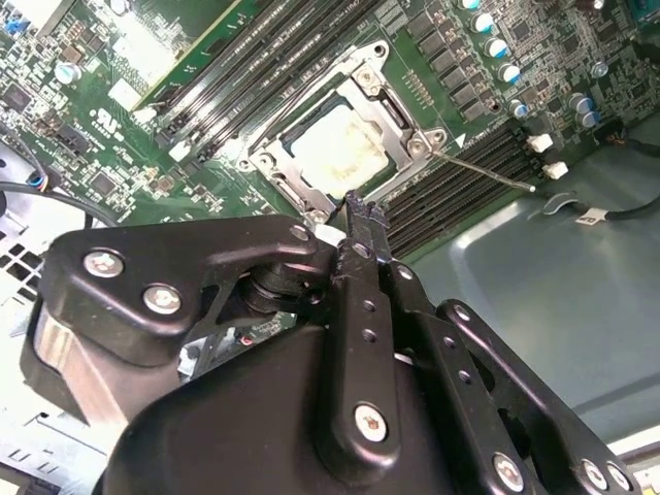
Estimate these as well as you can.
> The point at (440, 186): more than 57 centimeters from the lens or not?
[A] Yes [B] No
B
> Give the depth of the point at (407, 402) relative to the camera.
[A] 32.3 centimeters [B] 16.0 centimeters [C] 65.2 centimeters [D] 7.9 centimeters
D
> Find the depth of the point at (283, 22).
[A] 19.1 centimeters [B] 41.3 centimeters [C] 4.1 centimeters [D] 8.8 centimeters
A
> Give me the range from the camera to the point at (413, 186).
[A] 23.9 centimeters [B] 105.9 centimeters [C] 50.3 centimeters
A
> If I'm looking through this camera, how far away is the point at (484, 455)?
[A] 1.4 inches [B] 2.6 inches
B
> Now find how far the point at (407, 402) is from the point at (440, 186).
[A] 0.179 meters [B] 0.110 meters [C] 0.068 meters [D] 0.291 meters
A
